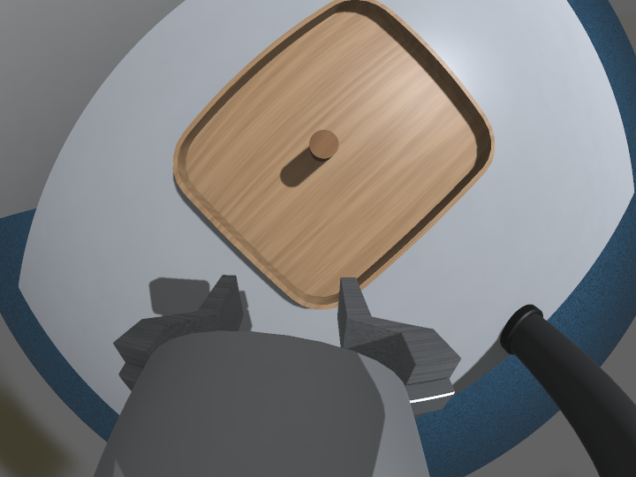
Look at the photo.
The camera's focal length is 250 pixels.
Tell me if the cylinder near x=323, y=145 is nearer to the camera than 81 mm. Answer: No
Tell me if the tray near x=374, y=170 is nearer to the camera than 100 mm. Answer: No
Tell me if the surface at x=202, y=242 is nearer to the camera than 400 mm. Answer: Yes
